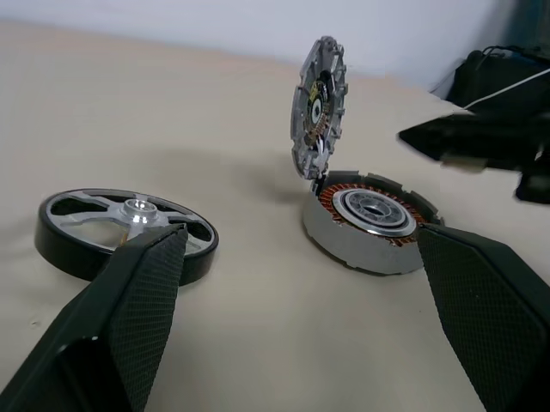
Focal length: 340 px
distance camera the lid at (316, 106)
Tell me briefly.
About 8.9 inches from the camera.
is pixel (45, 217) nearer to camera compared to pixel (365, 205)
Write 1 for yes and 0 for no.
1
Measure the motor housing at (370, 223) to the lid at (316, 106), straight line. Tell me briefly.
Roughly 3.4 inches.
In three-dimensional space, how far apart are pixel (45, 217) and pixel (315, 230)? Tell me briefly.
Approximately 5.8 inches.
